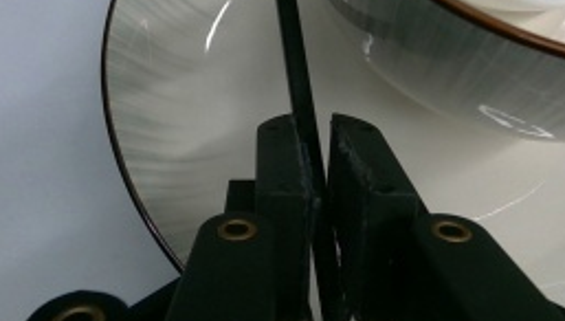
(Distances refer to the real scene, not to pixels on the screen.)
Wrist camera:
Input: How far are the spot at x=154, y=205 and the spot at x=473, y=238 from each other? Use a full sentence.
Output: The direct distance between the spot at x=154, y=205 and the spot at x=473, y=238 works out to 6.7 cm.
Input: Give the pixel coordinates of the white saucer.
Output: x=170, y=82
